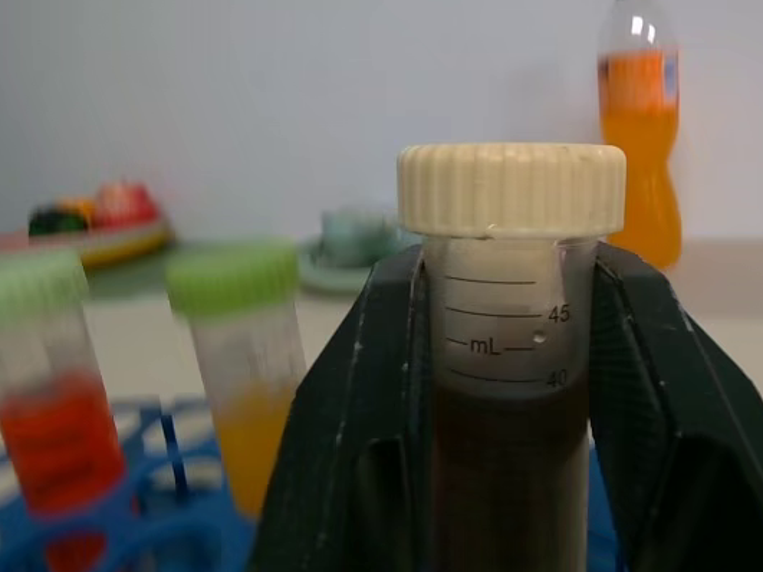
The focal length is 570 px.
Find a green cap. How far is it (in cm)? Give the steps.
Pixel: (219, 280)
Endpoints: (168, 290), (296, 266)
Apparent size = √((296 - 168)² + (290 - 266)²) = 130 px
Actual size ≈ 3.2 cm
Distance from the camera = focal length · actual size / apparent size = 570 · 3.2 / 130 = 14.0 cm
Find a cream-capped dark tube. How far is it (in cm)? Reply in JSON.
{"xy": [513, 216], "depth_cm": 7.7}
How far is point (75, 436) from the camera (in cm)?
16.3
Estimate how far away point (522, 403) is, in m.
0.083
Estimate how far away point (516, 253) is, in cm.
7.9
